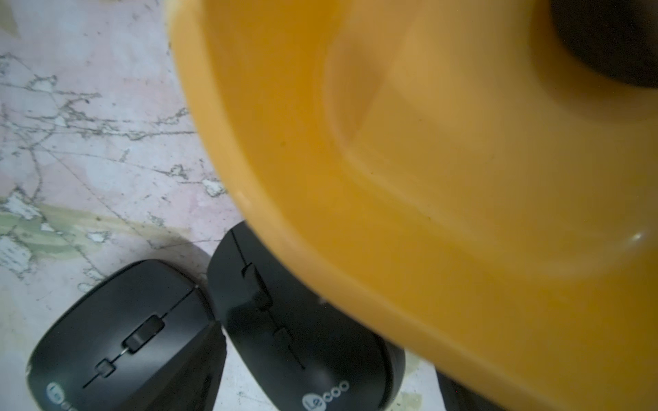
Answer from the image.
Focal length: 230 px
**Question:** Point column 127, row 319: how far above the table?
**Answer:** Around 0.023 meters.

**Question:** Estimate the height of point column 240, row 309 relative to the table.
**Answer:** Around 0.024 meters.

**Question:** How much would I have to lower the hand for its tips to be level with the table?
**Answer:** Around 0.019 meters.

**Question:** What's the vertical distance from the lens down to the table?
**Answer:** Around 0.101 meters.

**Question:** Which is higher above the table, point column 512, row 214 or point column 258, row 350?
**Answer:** Point column 258, row 350.

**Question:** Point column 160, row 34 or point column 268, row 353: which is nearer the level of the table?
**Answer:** Point column 160, row 34.

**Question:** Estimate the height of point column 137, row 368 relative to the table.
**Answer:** Around 0.026 meters.

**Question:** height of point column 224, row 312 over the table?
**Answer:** Around 0.022 meters.

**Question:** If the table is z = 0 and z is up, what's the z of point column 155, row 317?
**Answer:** Around 0.021 meters.

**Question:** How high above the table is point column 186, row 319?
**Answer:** Around 0.018 meters.

